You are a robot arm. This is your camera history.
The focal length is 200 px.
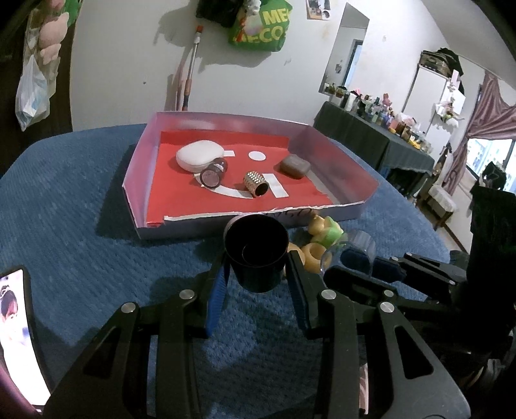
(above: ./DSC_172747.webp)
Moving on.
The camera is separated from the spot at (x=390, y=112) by 58.4 in.
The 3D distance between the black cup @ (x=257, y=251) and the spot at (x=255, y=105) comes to 51.8 in.
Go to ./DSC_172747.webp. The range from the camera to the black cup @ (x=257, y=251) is 5.3 in.
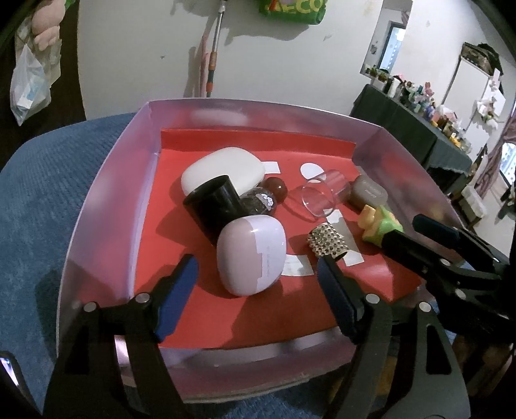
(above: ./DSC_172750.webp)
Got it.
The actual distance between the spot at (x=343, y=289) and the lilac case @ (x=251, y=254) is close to 2.1 in.
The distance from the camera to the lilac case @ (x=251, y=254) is 4.2 in.
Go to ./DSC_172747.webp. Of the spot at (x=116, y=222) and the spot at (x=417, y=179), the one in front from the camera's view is the spot at (x=116, y=222).
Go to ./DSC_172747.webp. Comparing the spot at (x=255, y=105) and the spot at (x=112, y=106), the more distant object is the spot at (x=255, y=105).
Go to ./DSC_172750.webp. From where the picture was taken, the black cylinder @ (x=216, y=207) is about 4.7 in away.
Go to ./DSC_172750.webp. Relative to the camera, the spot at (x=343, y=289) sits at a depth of 3.0 in.
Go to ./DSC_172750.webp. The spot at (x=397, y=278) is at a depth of 5.8 in.
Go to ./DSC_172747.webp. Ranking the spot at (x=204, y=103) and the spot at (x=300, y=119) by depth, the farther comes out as the spot at (x=300, y=119).
